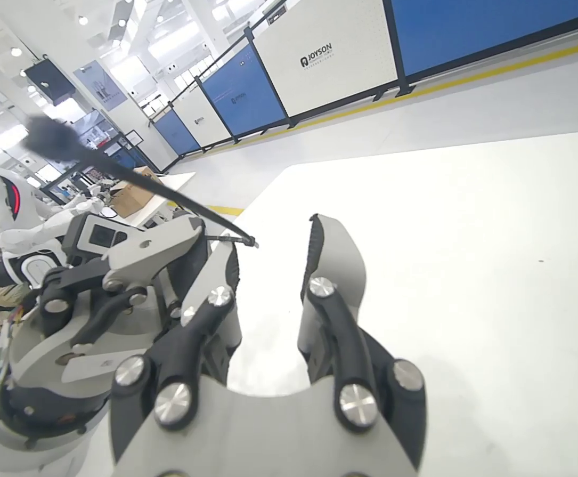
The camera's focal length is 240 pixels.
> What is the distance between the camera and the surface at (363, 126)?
approx. 212 centimetres
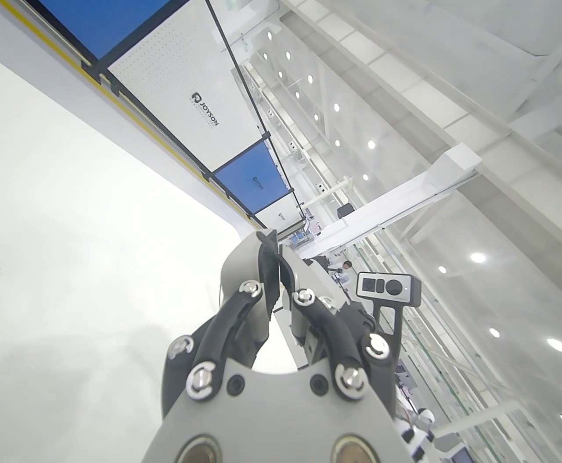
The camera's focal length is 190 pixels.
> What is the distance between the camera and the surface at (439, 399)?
approx. 423 centimetres
